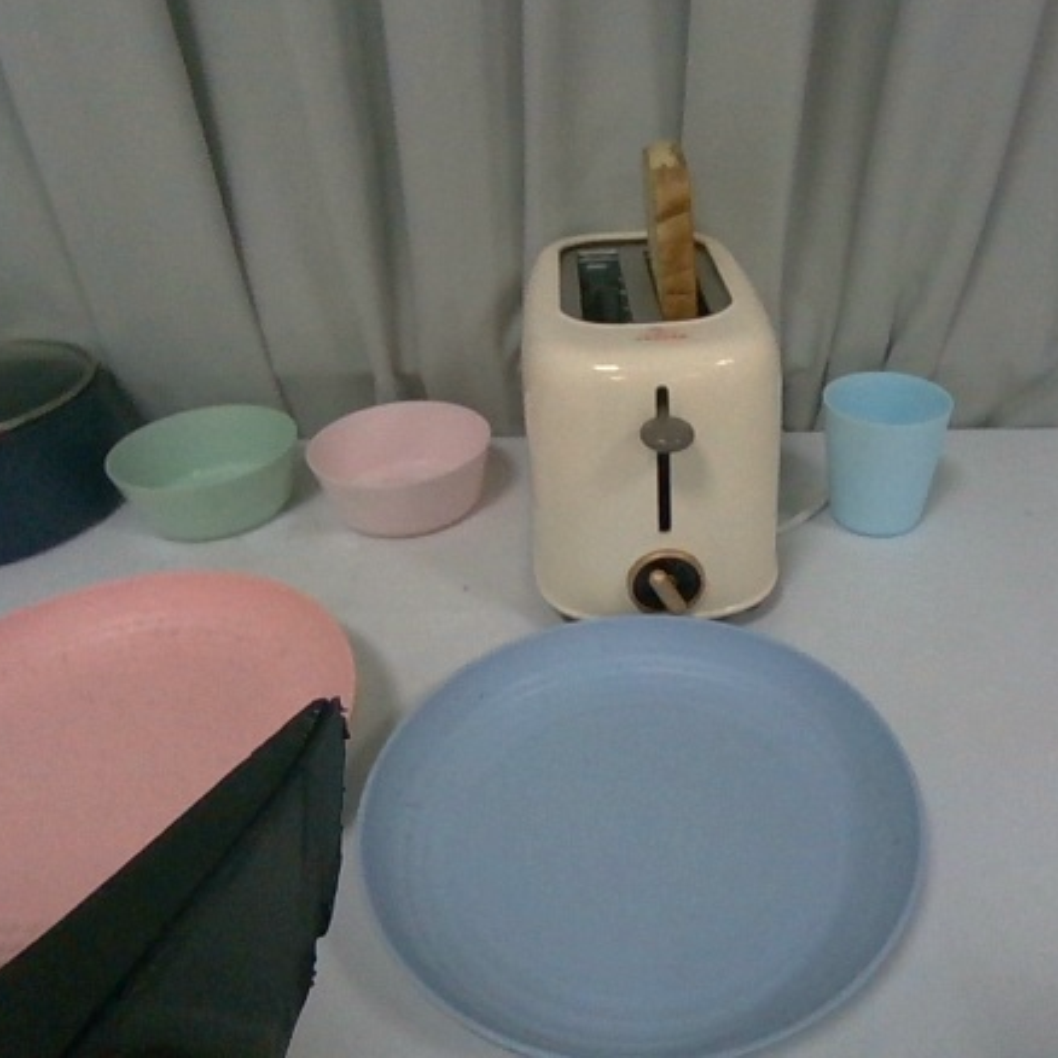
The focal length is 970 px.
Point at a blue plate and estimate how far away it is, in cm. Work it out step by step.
Pixel: (643, 829)
Edge pixels: (358, 836), (921, 836)
Size in pixels = 921 − 358 = 563 px
Real size ≈ 22.7 cm
Depth = focal length × real size / size in pixels = 970 × 22.7 / 563 = 39.1 cm
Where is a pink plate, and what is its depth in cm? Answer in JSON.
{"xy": [42, 745], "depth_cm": 45.9}
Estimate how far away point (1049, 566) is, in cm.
57.7
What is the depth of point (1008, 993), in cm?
34.6
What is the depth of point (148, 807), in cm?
42.5
